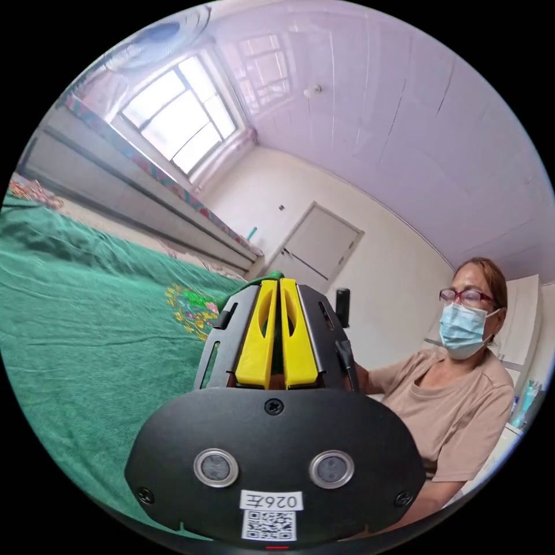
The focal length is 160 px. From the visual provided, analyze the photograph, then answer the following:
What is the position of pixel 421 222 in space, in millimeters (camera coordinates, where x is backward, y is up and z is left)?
(-2525, 1285, -2990)

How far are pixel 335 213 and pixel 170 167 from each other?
3550 mm

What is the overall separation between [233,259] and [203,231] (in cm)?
97.8

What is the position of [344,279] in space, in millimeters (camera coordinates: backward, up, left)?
(-2978, 69, -1219)

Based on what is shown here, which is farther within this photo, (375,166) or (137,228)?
(375,166)

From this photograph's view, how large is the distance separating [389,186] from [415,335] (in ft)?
9.954

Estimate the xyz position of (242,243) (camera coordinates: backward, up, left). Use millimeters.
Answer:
(-2592, 648, 626)

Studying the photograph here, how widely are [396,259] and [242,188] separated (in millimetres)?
3772

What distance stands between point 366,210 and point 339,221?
0.709m

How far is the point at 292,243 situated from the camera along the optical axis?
3228 millimetres

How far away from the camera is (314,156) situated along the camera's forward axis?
3.013 meters

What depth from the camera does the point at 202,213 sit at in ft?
5.023

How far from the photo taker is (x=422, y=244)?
274.5cm

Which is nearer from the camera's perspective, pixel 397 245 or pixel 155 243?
pixel 155 243

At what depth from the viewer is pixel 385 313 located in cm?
274.3

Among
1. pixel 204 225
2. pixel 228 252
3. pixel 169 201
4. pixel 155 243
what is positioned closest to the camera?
pixel 155 243

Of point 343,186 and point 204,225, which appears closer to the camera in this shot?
point 204,225

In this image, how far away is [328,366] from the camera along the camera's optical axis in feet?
0.216

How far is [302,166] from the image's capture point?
3.343 meters

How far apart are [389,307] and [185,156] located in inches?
202.70

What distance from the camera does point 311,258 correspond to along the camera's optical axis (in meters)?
3.147

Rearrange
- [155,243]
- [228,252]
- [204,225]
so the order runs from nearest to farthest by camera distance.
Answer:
[155,243], [204,225], [228,252]

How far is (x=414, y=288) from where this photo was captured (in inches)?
105.72
